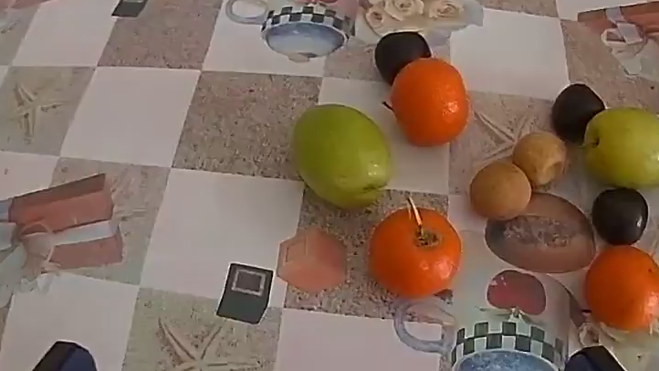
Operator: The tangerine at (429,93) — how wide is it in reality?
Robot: 3.4 cm
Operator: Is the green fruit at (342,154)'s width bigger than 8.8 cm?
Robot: no
